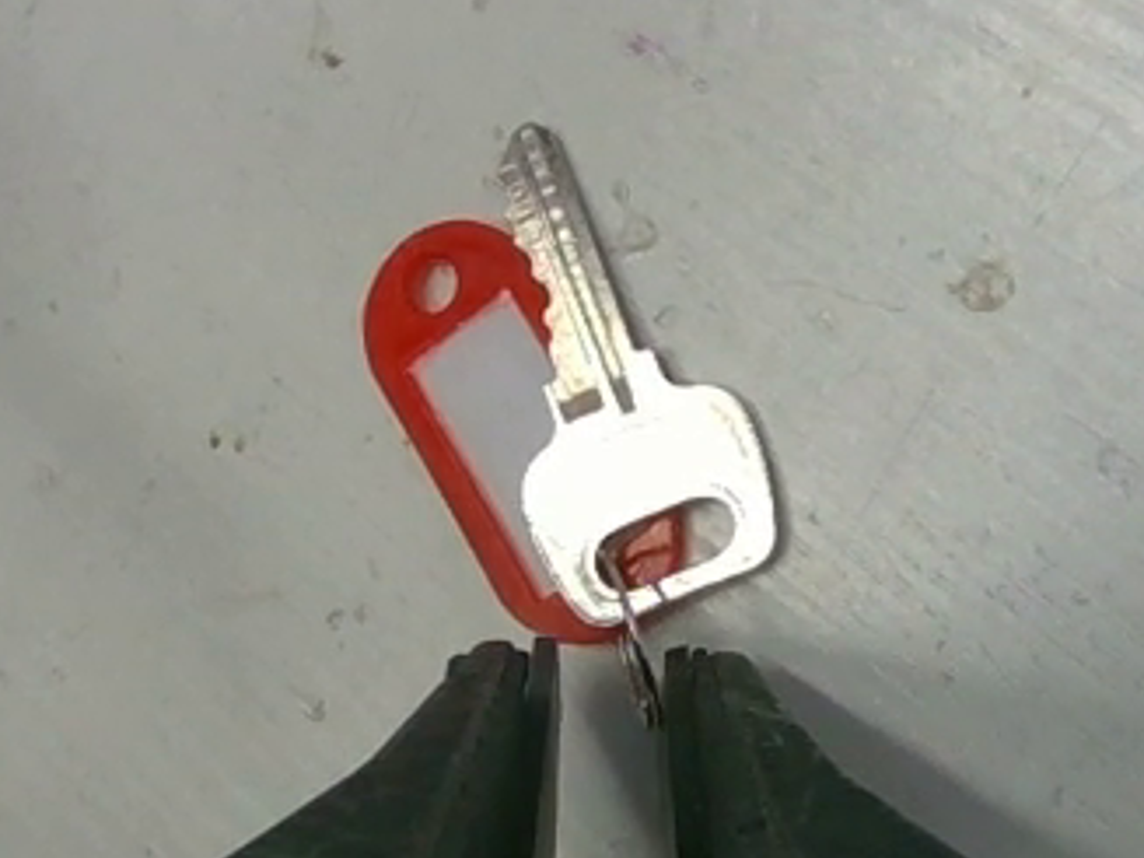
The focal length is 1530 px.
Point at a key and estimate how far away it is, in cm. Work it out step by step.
Position in the image: (655, 443)
Edges: (508, 144), (689, 596)
Span in the image = sqrt((689 - 508)^2 + (596 - 144)^2) = 487 px
Actual span: about 5.2 cm
Distance from the camera = focal length * actual span / span in the image = 1530 * 5.2 / 487 = 16.3 cm
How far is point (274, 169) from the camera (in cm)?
17.8
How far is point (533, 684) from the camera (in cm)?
15.2
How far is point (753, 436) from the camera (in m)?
0.151
